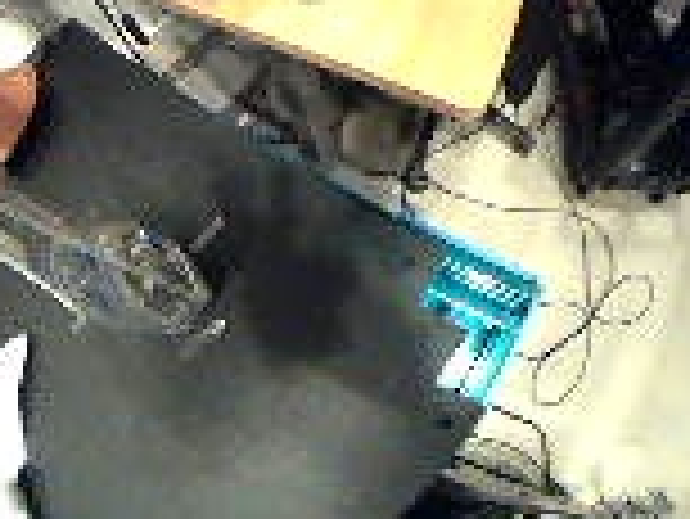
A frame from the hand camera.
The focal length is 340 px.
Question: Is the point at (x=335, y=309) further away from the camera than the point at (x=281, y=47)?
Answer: No.

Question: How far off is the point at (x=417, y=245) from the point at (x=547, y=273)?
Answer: 948 millimeters.

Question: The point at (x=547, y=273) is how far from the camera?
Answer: 1053 millimeters.

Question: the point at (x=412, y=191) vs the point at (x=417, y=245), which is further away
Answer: The point at (x=412, y=191).

